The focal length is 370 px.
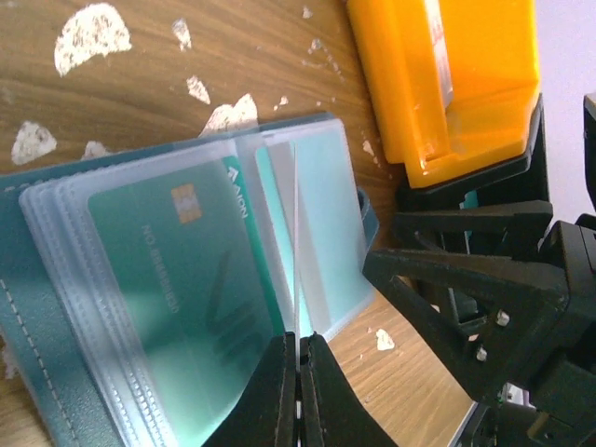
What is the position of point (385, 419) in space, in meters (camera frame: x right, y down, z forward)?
(0.058, 0.126, 0.238)

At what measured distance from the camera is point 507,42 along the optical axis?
29.2 centimetres

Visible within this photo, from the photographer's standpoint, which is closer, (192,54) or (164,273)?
(164,273)

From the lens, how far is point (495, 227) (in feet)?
0.618

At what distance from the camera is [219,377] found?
118 mm

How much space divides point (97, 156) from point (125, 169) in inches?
0.52

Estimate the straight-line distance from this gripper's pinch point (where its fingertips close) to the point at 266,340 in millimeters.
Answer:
43

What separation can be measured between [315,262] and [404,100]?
0.337ft

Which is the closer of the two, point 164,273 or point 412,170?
point 164,273

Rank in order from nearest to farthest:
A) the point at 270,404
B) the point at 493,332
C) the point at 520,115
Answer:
the point at 270,404 → the point at 493,332 → the point at 520,115

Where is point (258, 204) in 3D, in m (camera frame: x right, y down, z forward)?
(-0.014, -0.009, 0.136)

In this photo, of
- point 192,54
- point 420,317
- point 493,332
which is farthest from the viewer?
point 420,317

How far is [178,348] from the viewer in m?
0.107

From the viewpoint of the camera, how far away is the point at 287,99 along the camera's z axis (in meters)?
0.168

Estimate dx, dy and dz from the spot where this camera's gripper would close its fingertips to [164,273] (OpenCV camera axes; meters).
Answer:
(-0.038, -0.021, 0.009)

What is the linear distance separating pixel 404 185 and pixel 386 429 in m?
0.164

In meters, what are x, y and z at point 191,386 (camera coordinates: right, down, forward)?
(-0.032, 0.048, 0.110)

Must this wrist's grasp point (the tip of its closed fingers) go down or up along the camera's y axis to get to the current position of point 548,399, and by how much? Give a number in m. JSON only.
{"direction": "down", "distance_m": 0.031}

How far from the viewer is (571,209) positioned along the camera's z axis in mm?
619

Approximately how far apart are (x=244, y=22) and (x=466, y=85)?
24.4 cm

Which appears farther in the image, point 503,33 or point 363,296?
point 503,33

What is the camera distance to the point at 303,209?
0.155 m

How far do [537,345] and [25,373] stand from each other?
0.161 meters

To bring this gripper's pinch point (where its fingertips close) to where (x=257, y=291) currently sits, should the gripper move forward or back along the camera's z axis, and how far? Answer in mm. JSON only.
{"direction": "forward", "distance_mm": 37}

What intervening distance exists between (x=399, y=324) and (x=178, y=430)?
18.6 centimetres

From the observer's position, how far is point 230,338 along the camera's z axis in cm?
12.2

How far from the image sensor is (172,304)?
0.347ft
